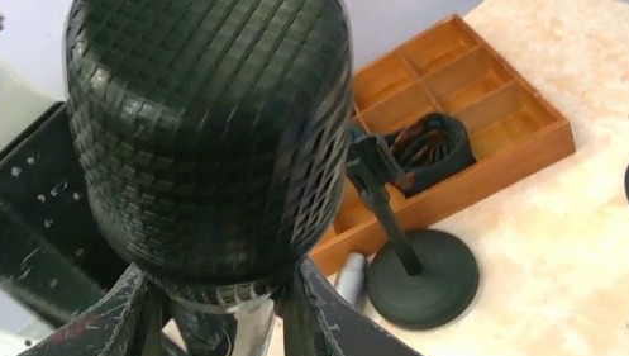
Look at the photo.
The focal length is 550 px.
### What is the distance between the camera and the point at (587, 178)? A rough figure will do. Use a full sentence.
From where the picture was taken, the point at (587, 178) is about 23 in away.

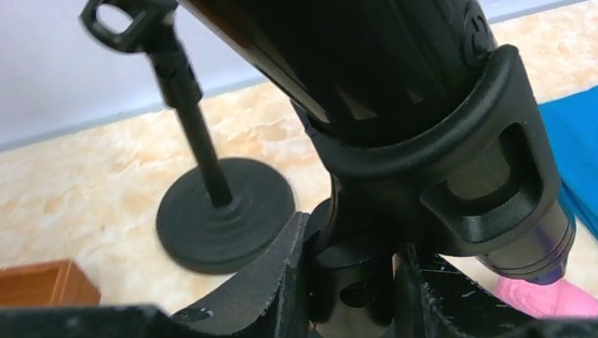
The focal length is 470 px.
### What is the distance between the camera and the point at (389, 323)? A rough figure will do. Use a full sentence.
From where the picture was taken, the point at (389, 323) is about 5 in away.

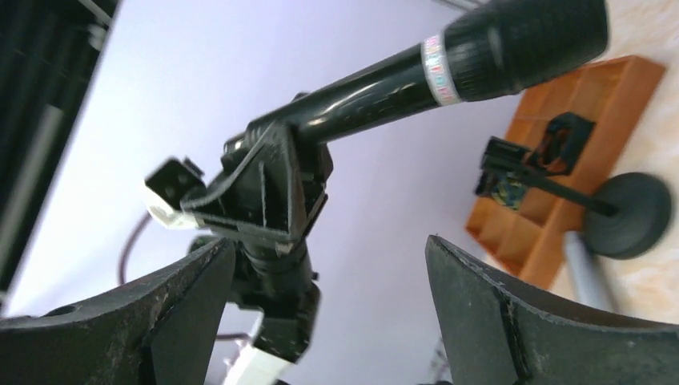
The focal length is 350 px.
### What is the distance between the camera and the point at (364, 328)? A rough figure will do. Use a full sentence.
From where the picture was taken, the point at (364, 328) is about 31 in away.

